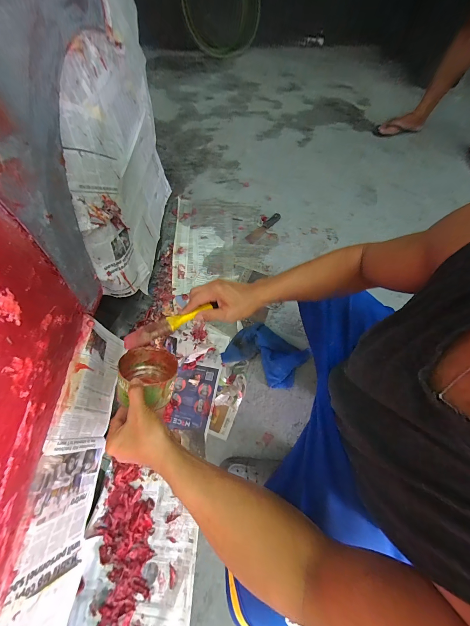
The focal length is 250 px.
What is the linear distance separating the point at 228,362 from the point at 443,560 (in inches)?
27.64

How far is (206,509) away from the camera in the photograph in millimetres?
289

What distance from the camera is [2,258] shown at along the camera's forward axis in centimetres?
36.5

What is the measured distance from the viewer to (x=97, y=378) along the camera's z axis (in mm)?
633

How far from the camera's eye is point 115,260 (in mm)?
676

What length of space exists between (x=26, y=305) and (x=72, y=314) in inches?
5.24

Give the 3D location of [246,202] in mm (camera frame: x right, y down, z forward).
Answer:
(57, -536, 1197)

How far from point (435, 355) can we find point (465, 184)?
156.4 cm

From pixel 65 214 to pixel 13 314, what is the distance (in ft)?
0.693

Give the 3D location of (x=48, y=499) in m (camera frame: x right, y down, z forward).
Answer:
(-0.362, 0.362, 0.477)

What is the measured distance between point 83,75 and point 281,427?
1023mm

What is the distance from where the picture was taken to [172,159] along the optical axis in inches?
53.36

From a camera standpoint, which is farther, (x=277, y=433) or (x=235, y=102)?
(x=235, y=102)

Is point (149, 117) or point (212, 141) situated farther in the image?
point (212, 141)

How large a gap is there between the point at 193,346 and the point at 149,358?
31.7 cm

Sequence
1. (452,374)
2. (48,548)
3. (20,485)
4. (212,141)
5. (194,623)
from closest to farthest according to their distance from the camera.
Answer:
(452,374)
(20,485)
(48,548)
(194,623)
(212,141)

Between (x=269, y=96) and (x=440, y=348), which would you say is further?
(x=269, y=96)

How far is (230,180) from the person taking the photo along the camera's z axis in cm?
128.3

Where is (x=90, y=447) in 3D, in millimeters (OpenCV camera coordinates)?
(-355, 331, 608)

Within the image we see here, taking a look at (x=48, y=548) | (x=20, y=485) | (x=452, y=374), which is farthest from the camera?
(x=48, y=548)

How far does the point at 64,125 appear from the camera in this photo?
506 millimetres

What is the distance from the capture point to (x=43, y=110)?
41.7 centimetres

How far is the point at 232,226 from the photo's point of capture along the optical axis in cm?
112.7
